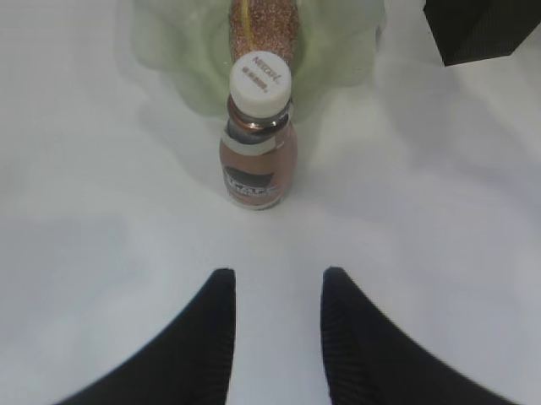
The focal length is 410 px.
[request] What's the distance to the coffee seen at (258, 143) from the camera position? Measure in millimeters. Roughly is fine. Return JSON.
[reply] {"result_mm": 253}
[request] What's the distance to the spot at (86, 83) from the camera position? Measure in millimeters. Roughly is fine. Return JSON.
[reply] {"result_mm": 398}
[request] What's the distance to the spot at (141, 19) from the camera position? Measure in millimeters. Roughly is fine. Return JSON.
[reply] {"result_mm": 368}
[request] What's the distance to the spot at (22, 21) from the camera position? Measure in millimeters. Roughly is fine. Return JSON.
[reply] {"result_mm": 416}
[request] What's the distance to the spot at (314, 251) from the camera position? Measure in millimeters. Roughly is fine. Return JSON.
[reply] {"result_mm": 354}
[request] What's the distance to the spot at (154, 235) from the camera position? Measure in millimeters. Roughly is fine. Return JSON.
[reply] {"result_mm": 354}
